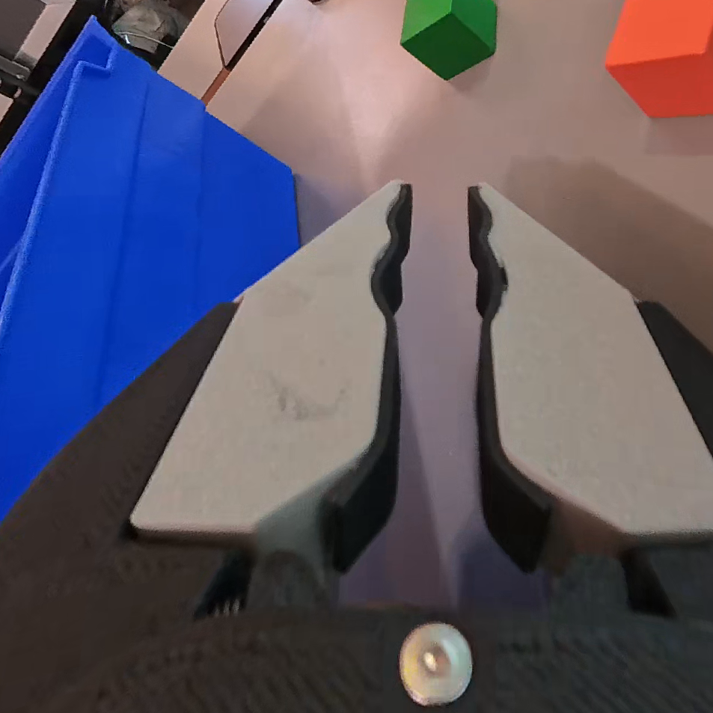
Need depth of the blue bin at pixel (36, 302) from the camera. Answer in cm. Answer in JSON.
Answer:
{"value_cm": 16.1}
Can you measure the blue bin at pixel (36, 302) to pixel (343, 109) (cm)? Answer in JSON.
Answer:
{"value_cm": 16.9}
distance from camera to pixel (188, 427) (cm)? Answer in JSON.
Answer:
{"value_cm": 8.1}
Is pixel (236, 96) further away from the camera than pixel (372, 215)? Answer in JSON.
Answer:
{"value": true}
Guess how far pixel (544, 27) is from the lens. Answer in cm. Answer in JSON.
Answer:
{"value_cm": 18.2}
Looking at this photo, is pixel (343, 109) farther from the camera than pixel (547, 659)? Answer in JSON.
Answer:
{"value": true}
distance from camera to pixel (702, 141) (cm)? Answer in JSON.
Answer:
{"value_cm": 13.0}
